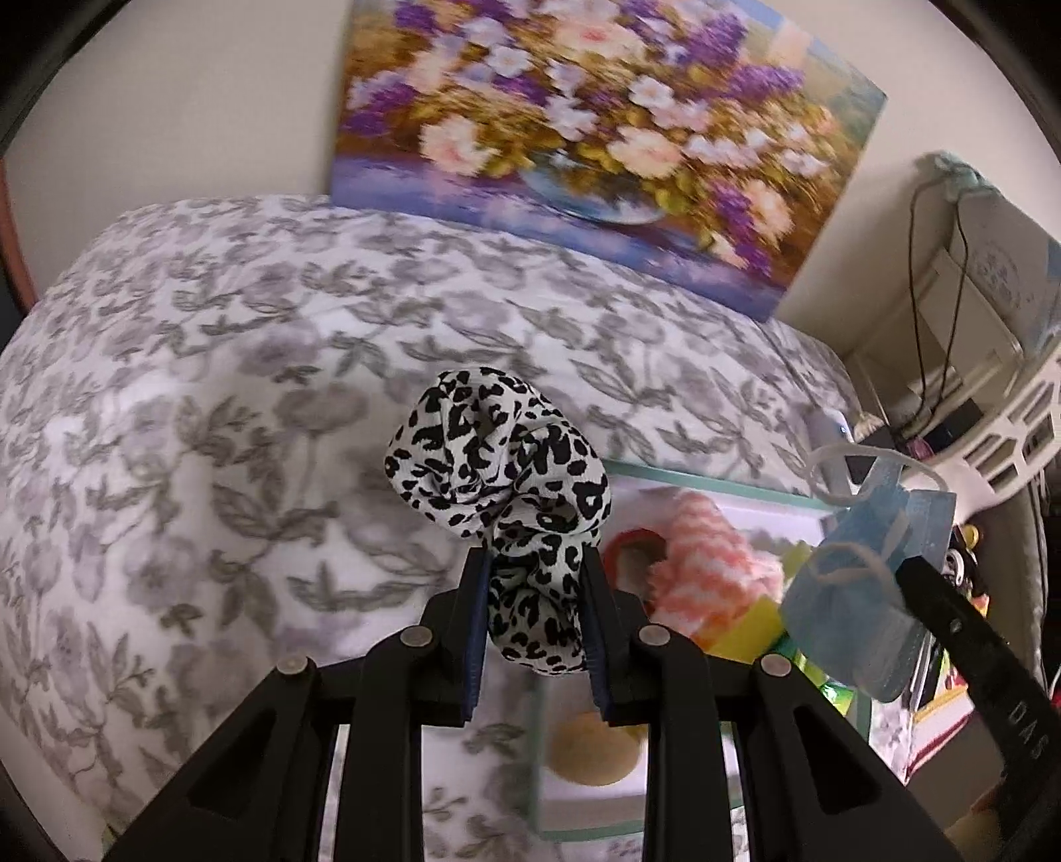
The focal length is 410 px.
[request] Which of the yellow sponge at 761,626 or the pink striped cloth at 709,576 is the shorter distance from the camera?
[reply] The yellow sponge
